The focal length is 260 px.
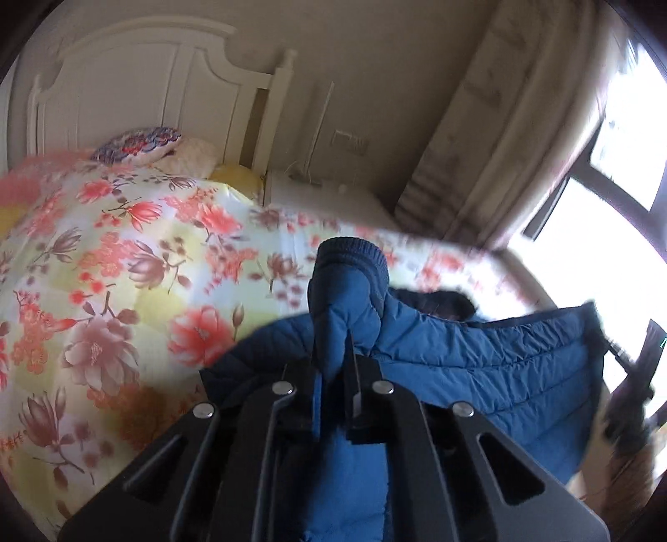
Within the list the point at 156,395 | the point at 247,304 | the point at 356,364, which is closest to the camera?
the point at 356,364

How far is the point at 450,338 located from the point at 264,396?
0.192 metres

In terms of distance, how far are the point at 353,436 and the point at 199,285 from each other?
290 mm

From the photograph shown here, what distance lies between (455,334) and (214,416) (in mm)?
215

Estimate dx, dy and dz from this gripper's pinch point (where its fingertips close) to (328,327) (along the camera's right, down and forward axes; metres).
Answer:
(-0.001, -0.011, -0.014)

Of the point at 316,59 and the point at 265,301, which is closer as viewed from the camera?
the point at 265,301

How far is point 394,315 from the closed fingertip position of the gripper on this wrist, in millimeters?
86

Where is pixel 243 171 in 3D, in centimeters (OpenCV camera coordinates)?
(-37.4, -43.8, 98.1)

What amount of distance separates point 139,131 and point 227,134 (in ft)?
1.297

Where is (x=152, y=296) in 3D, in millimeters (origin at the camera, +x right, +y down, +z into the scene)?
(-197, 24, 234)

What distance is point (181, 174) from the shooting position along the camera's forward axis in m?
0.680

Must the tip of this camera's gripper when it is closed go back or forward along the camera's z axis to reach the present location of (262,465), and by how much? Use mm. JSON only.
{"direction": "back", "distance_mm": 84}

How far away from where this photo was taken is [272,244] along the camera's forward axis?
0.416 metres

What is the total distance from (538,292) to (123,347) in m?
0.905

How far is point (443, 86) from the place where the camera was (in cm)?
93.0

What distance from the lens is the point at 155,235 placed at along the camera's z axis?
282mm

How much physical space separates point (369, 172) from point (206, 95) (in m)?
0.862

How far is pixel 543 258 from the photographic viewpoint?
2.842 ft

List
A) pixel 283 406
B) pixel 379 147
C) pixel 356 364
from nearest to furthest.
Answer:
pixel 283 406 < pixel 356 364 < pixel 379 147

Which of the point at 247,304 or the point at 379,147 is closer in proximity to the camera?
the point at 247,304

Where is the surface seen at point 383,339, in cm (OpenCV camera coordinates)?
(3.9, 4.9, 19.1)

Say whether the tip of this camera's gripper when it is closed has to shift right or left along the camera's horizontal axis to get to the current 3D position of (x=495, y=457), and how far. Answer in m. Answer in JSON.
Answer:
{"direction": "right", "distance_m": 0.045}

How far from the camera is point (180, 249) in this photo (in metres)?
0.303

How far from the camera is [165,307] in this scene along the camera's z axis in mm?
240

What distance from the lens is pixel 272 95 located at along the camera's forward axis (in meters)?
0.843

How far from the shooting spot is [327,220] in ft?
1.782

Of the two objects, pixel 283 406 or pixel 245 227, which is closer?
pixel 283 406
